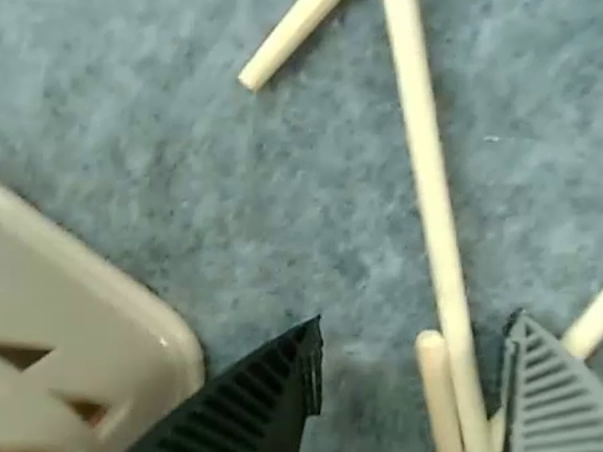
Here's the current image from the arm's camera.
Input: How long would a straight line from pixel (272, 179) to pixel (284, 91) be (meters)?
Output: 0.017 m
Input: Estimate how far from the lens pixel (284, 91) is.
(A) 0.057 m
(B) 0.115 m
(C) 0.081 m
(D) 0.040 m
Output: B
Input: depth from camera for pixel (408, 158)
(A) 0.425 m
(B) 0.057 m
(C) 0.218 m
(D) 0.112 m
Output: D
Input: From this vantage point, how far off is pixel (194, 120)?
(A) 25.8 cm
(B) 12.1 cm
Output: B
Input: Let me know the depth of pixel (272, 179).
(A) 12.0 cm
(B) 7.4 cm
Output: A
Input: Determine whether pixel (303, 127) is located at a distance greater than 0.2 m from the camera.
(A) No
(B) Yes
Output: A
